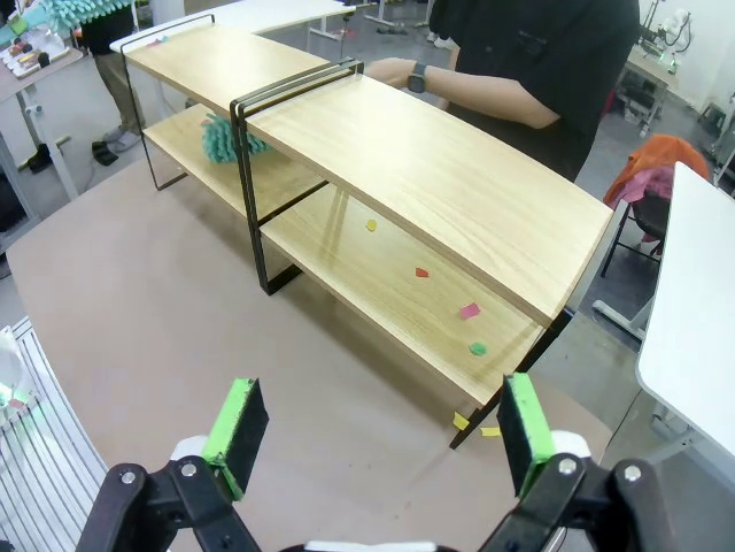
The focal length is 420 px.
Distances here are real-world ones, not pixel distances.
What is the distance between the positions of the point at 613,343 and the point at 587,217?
4.367 feet

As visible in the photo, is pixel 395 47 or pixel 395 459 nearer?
pixel 395 459

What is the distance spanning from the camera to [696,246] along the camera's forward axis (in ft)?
2.735

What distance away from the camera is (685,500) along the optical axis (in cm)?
101.9

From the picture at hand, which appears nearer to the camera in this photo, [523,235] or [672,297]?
[523,235]

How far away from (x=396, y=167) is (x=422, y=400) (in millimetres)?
328

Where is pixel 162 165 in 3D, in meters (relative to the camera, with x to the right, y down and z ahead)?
(-0.434, -0.270, 0.820)

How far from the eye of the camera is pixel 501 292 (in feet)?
1.050

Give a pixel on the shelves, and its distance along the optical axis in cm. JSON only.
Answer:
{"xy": [402, 173], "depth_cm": 38.6}

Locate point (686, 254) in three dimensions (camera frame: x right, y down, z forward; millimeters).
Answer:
(803, -84, 814)

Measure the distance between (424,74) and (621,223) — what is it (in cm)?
142.7

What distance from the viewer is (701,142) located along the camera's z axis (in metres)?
2.712

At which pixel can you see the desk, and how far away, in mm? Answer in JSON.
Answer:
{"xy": [151, 312], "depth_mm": 618}

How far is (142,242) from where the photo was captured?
27.78 inches

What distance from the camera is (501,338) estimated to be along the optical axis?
48.5 centimetres

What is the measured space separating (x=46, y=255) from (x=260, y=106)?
593 mm

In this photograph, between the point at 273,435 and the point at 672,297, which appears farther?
the point at 672,297

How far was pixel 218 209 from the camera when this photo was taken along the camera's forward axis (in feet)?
2.507

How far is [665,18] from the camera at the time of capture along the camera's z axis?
9.106ft
